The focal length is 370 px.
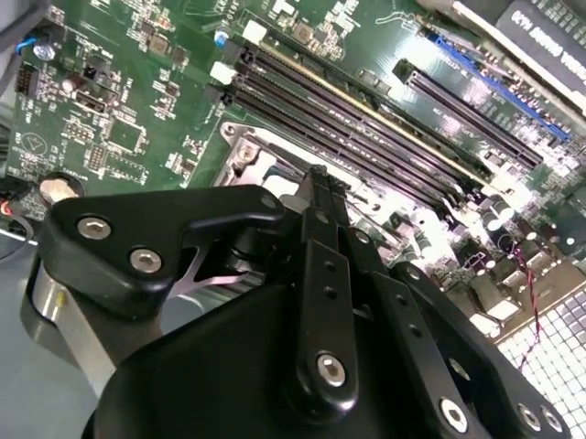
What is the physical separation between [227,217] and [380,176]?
0.402 ft

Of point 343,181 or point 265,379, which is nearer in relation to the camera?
point 265,379

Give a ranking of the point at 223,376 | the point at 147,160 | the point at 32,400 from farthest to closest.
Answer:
the point at 32,400
the point at 147,160
the point at 223,376

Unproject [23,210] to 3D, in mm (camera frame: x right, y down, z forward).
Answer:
(-157, -4, 211)

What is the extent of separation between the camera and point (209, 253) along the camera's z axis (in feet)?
0.35

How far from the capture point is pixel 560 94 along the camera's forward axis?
0.351ft

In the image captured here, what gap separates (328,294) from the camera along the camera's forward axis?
0.08 metres

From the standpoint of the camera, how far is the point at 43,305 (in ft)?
0.25

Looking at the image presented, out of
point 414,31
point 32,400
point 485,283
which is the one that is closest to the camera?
point 414,31

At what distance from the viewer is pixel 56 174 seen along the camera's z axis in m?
0.20

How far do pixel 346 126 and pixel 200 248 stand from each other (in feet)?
0.38

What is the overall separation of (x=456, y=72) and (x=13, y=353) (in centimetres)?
38.2

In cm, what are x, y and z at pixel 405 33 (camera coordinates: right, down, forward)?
(5.0, -8.1, 15.9)

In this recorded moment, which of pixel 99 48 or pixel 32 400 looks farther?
pixel 32 400

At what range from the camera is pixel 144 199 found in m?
0.09

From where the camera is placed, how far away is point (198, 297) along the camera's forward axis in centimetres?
24.9

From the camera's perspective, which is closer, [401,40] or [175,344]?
[175,344]

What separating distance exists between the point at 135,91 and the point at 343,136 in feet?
0.34

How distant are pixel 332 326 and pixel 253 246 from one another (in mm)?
42

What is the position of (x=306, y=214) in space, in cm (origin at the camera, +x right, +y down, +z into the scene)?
(0.5, -0.1, 11.7)

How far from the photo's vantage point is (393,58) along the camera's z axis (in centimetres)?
16.5

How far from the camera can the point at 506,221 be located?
0.22 metres

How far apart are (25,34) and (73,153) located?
0.07 m
